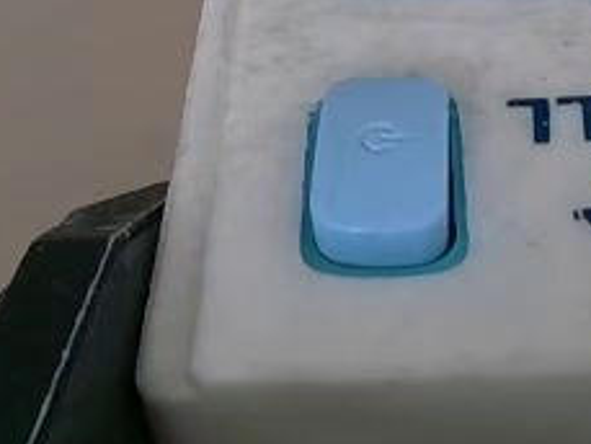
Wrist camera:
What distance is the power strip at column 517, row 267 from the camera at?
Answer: 7.3 cm
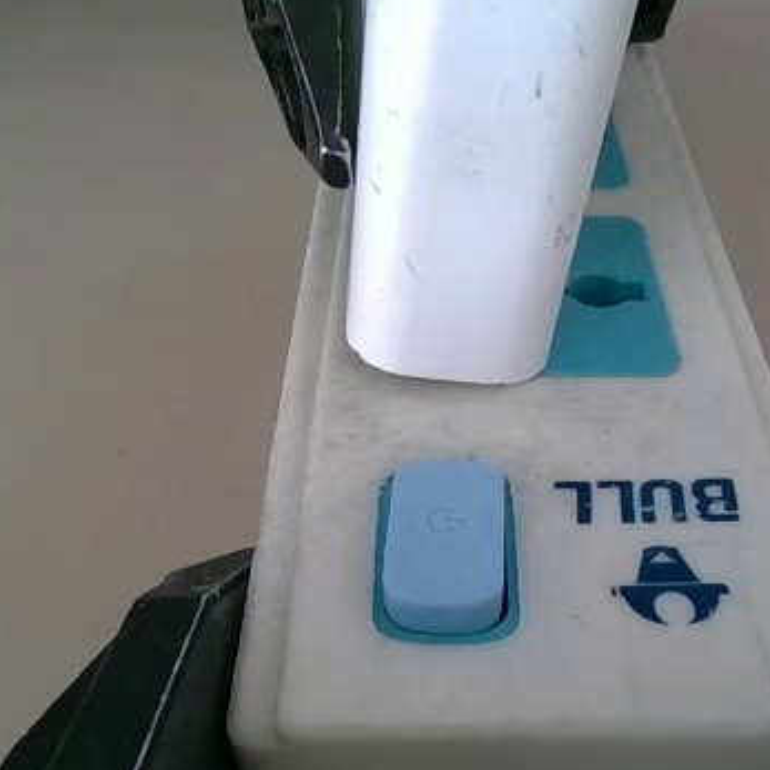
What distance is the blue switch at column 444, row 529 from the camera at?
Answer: 7.9 cm
